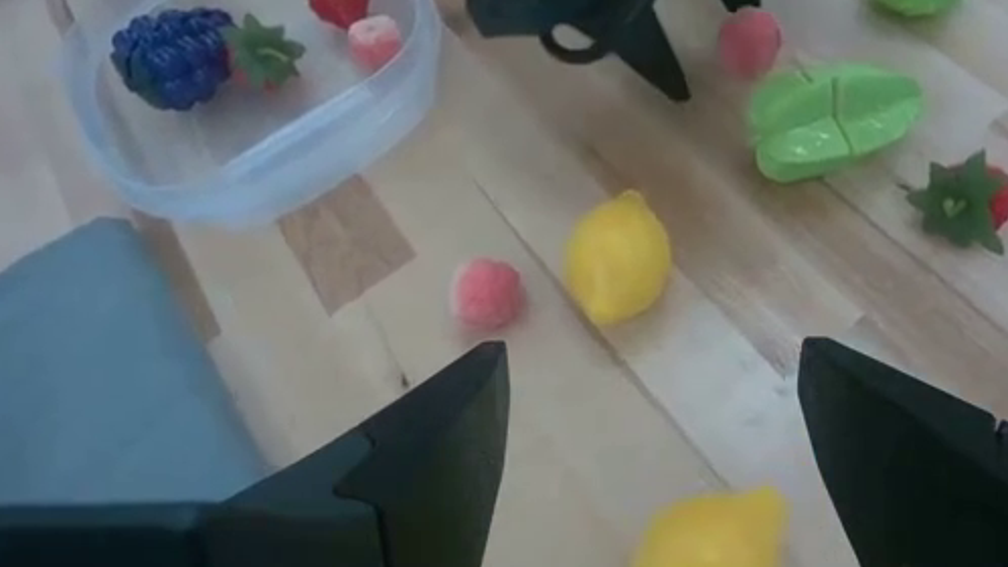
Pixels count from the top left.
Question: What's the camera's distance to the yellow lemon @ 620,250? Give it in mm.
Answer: Approximately 250 mm

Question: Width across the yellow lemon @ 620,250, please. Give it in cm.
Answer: Approximately 4.2 cm

